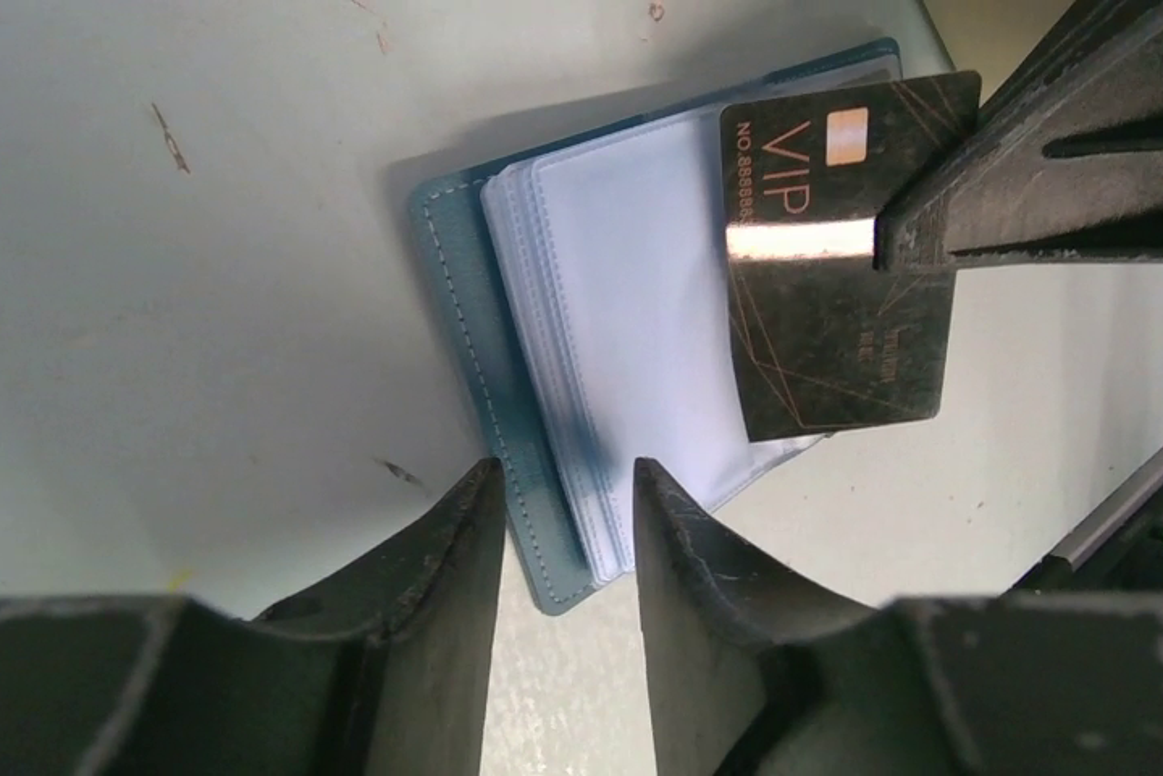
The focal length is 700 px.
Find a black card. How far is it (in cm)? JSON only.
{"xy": [839, 327], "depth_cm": 16.9}
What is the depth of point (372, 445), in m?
0.14
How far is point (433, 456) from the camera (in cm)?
14.5
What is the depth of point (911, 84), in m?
0.14
